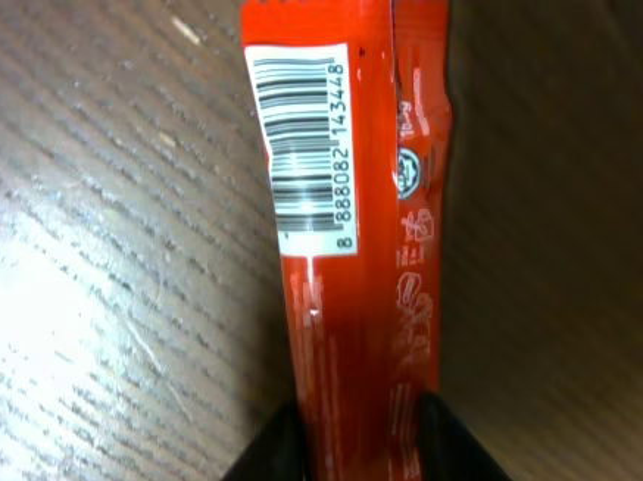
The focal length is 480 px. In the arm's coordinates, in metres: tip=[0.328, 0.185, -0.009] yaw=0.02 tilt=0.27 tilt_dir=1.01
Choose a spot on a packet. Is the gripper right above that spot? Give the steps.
Packet: pixel (346, 56)
Going straight down, the gripper lands at: (343, 437)
Gap right in the image ≈ -0.002 m
Gap up in the image ≈ 0.068 m
Image right, in the arm's axes = (cos(yaw), sin(yaw)) = (cos(0.02), sin(0.02)) = (1.000, 0.020)
Image up, in the arm's axes = (-sin(yaw), cos(yaw)) = (-0.020, 1.000)
Move = gap right × image right + gap up × image up = -0.002 × (1.000, 0.020) + 0.068 × (-0.020, 1.000) = (-0.003, 0.068) m
Target = tip + move = (0.328, 0.185) + (-0.003, 0.068) = (0.325, 0.253) m
Distance to move = √((-0.003)² + 0.068²) = 0.068 m
Lined up (within 0.02 m)? 0.068 ≥ 0.02, so no
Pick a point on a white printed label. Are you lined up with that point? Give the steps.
White printed label: pixel (300, 83)
Going straight down, the gripper lands at: (343, 437)
Gap right in the image ≈ -0.008 m
Gap up in the image ≈ 0.064 m
Image right, in the arm's axes = (cos(yaw), sin(yaw)) = (cos(0.02), sin(0.02)) = (1.000, 0.020)
Image up, in the arm's axes = (-sin(yaw), cos(yaw)) = (-0.020, 1.000)
Move = gap right × image right + gap up × image up = -0.008 × (1.000, 0.020) + 0.064 × (-0.020, 1.000) = (-0.009, 0.064) m
Target = tip + move = (0.328, 0.185) + (-0.009, 0.064) = (0.319, 0.249) m
Distance to move = √((-0.009)² + 0.064²) = 0.065 m
Lined up (within 0.02 m)? 0.065 ≥ 0.02, so no
